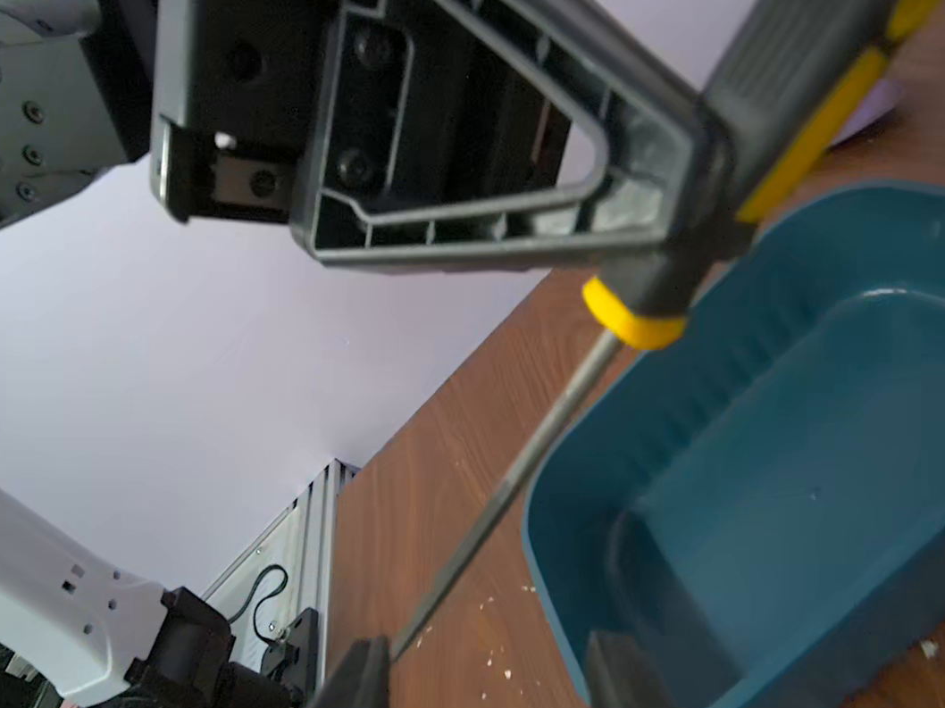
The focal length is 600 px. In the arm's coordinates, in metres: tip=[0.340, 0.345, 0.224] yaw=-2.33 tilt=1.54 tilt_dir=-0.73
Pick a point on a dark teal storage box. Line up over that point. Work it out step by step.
Dark teal storage box: at (878, 460)
Where the gripper would land: below the image
Gap right in the image ≈ 0.077 m
Gap up in the image ≈ 0.154 m
Image right, in the arm's axes = (cos(yaw), sin(yaw)) = (cos(-2.33), sin(-2.33)) = (-0.688, -0.725)
Image up, in the arm's axes = (-sin(yaw), cos(yaw)) = (0.725, -0.688)
Move = gap right × image right + gap up × image up = 0.077 × (-0.688, -0.725) + 0.154 × (0.725, -0.688) = (0.059, -0.162) m
New position = tip + move = (0.340, 0.345) + (0.059, -0.162) = (0.399, 0.183) m
Distance to move = √(0.059² + (-0.162)²) = 0.172 m
Lined up before the move (within 0.02 m)? 0.172 ≥ 0.02, so no
